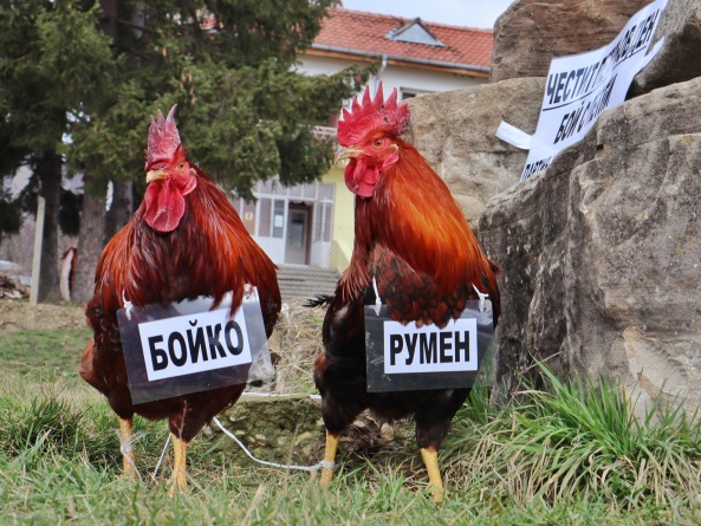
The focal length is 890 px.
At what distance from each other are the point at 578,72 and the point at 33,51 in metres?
10.0

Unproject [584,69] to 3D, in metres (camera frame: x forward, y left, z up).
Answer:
(6.07, -1.60, 1.33)

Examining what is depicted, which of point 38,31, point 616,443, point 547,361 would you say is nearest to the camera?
point 616,443

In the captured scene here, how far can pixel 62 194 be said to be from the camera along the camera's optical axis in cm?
1766

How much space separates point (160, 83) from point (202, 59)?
40.7 inches

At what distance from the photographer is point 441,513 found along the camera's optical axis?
3.03m

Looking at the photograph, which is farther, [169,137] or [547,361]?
[547,361]

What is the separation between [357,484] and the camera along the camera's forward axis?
3.48m

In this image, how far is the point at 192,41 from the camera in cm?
1451

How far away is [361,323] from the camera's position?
363cm

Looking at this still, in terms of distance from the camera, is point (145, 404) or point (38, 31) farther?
point (38, 31)

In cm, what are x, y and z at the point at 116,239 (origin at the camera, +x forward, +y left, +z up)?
(384, 101, 10)

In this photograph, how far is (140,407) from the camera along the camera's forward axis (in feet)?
12.4

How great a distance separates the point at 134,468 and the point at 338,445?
101 cm

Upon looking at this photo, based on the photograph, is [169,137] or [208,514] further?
[169,137]

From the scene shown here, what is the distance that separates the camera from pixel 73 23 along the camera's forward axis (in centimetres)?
1213

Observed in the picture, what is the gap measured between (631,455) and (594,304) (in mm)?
648

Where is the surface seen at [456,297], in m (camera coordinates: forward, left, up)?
(3.62, -0.43, -0.14)

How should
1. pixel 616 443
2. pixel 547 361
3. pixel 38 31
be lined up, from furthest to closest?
1. pixel 38 31
2. pixel 547 361
3. pixel 616 443

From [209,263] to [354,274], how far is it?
0.60 metres

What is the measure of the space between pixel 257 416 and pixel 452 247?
4.87ft

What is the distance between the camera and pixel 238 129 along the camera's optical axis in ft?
41.8

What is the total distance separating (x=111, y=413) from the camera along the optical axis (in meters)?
4.87
